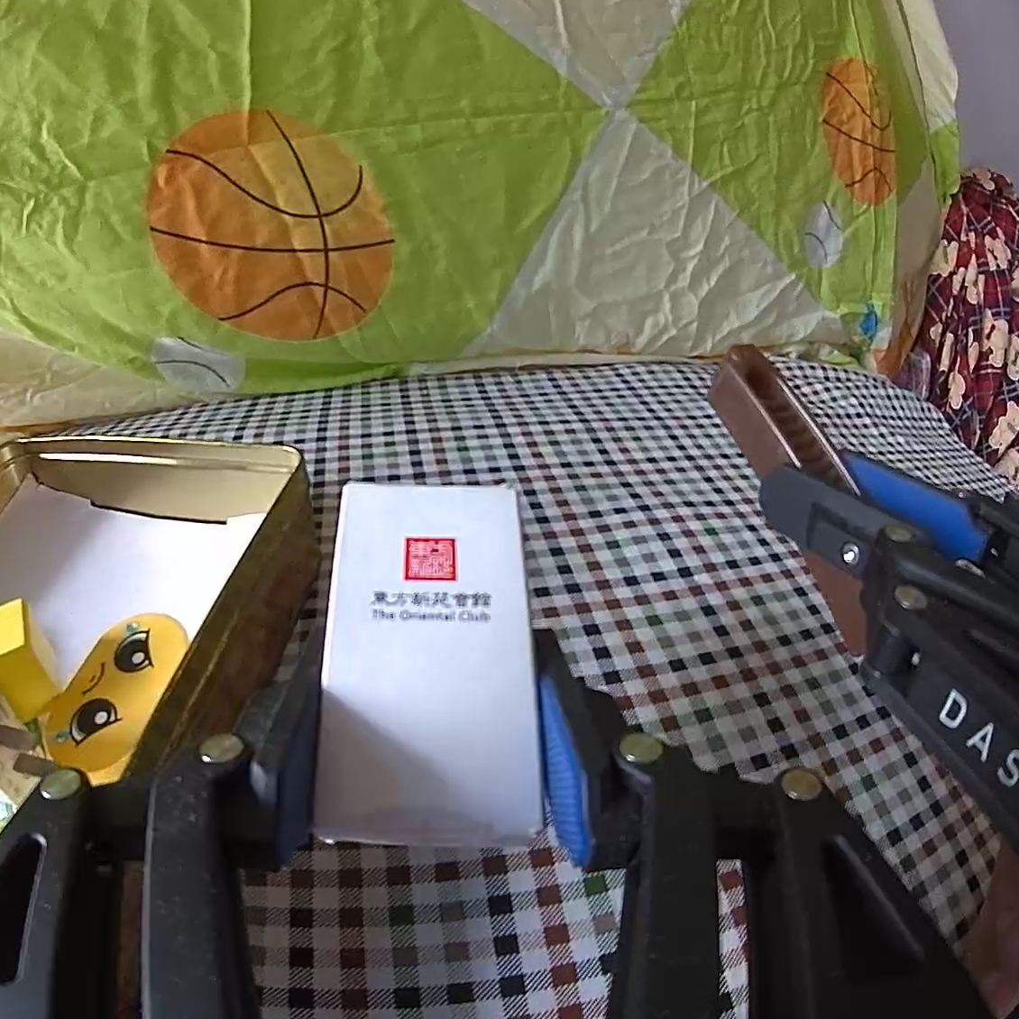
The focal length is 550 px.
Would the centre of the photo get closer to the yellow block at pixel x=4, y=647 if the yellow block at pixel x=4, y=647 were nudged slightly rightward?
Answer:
yes
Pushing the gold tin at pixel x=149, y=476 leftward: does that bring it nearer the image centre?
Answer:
no
